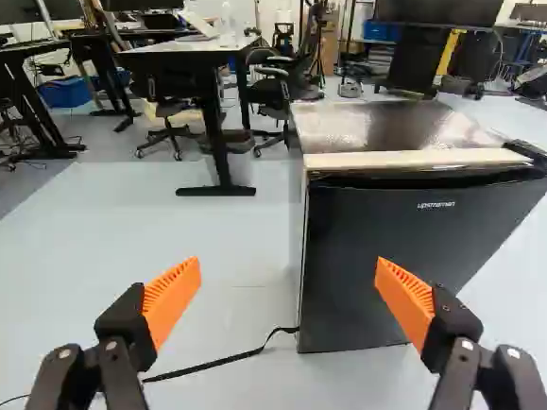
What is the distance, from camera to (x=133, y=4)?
1615 millimetres

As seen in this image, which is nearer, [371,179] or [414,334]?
[414,334]

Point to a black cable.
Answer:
(210, 364)

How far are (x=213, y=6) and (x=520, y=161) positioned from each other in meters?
4.793

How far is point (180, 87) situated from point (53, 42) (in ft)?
3.394

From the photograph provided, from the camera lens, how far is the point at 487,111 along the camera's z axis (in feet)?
10.007

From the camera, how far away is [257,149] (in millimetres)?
2083

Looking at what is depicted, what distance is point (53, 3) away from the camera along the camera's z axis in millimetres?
1646

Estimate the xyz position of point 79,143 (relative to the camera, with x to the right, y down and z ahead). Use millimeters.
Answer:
(-2016, -645, 2500)

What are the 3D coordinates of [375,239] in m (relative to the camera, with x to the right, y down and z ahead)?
(0.208, 0.070, 0.442)

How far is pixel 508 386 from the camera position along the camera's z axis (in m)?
0.078

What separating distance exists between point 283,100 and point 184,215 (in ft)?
3.503

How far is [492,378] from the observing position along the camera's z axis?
90mm

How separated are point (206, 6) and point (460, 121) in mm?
4623

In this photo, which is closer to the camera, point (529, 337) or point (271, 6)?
point (529, 337)

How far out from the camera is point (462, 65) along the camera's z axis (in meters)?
3.373

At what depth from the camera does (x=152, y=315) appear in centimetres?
12.3

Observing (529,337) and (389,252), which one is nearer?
(389,252)
